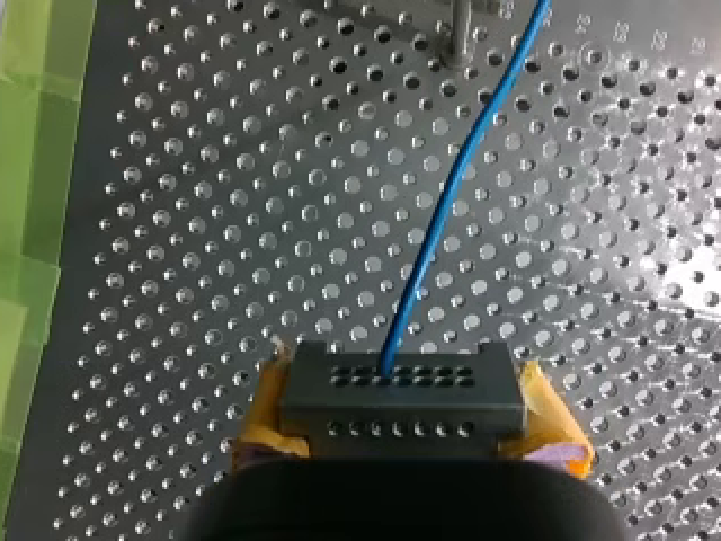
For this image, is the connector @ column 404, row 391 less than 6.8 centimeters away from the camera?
nope
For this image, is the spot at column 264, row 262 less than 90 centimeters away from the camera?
yep
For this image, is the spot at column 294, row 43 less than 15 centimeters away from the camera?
nope
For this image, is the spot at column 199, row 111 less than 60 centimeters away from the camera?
yep
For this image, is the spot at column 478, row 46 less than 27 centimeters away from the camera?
nope
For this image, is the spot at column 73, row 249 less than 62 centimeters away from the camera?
yep
